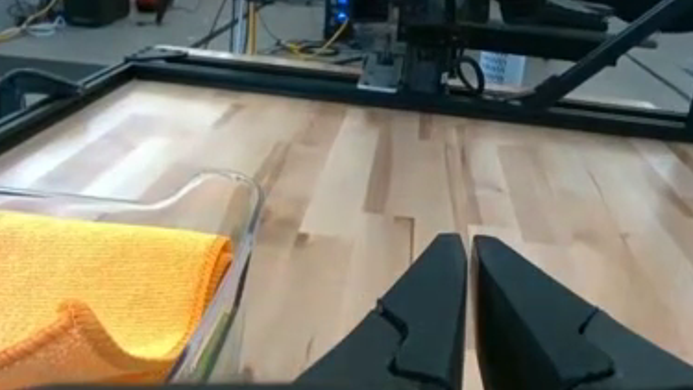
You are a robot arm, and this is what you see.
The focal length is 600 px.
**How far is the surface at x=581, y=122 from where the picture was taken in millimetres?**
682

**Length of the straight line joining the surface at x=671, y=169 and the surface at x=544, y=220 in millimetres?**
199

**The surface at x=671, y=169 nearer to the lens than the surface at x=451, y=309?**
nope

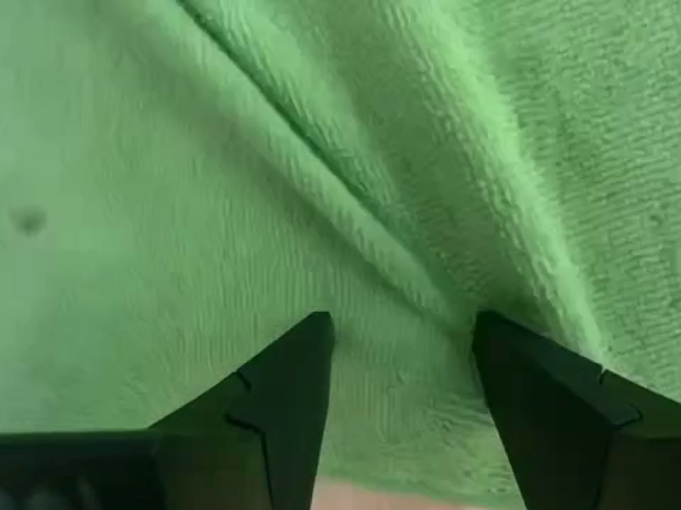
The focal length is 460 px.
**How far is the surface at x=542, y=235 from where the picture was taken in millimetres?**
90

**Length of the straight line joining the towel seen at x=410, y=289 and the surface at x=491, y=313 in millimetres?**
20

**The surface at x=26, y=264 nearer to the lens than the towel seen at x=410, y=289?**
nope

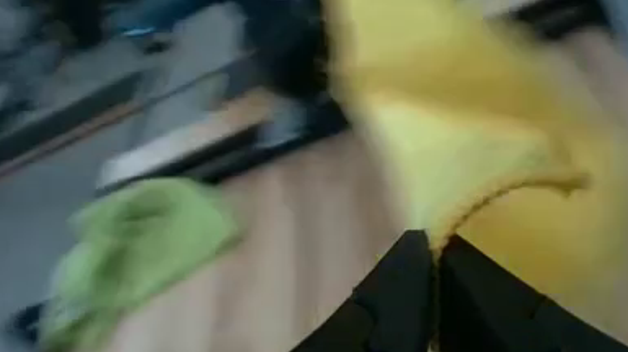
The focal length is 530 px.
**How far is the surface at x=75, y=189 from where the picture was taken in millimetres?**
2855

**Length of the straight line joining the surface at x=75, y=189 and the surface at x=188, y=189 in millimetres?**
2385

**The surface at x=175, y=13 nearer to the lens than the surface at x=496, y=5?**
nope

